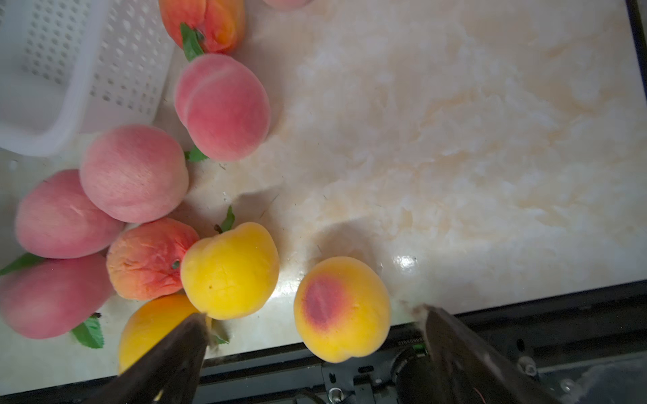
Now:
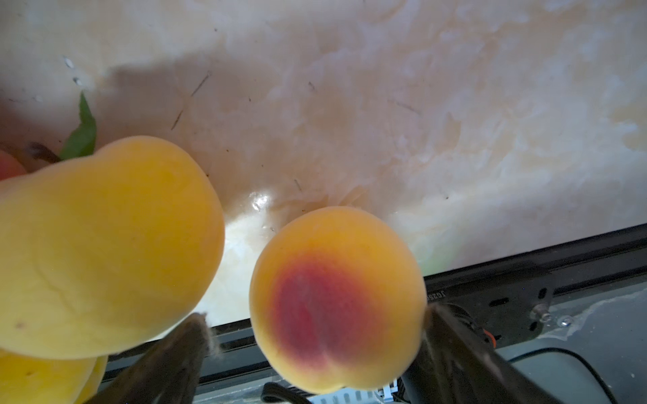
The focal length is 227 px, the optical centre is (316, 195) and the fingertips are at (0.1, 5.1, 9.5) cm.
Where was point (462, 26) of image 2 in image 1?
[398, 166]
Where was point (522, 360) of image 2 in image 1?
out of view
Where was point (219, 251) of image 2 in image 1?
[276, 277]
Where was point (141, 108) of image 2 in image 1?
[248, 210]
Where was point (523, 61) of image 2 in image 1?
[439, 178]
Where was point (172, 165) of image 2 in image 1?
[262, 233]
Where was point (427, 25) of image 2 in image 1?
[380, 167]
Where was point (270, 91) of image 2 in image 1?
[304, 200]
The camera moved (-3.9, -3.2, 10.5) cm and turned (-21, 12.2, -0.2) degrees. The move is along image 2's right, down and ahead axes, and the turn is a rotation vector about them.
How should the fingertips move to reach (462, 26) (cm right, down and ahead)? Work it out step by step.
In image 1: (398, 166)
Lens distortion: small
Corrected for the turn = (398, 166) rotated by (21, -12.2, 0.2) degrees = (353, 77)
Parallax in x = 353 - 462 = -109 px
Pixels from centre = 353 - 316 = 37 px
Depth = (focal length * move right - pixels from centre * move ahead) / parallax = (227 * (-3.9) - 37 * 10.5) / (-109) = (-885.3 - 388.5) / (-109) = -1273.8 / (-109) = 11.7 cm
Right of the camera ~ 7.6 cm
Down from the camera ~ -8.2 cm
Offset = (right, down, depth) - fingertips = (7.6, -8.2, 11.7) - (0.1, 5.1, 9.5) = (7.5, -13.3, 2.2) cm
Between the fingers? no
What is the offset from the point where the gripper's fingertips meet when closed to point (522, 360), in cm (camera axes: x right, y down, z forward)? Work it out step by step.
In image 1: out of view, so can't triangulate
Estimated depth ~ 21.4 cm
Right of the camera ~ 19.5 cm
Down from the camera ~ 14.6 cm
Offset = (right, down, depth) - fingertips = (19.5, 14.6, 21.4) - (0.1, 5.1, 9.5) = (19.4, 9.5, 11.9) cm
Between the fingers? no
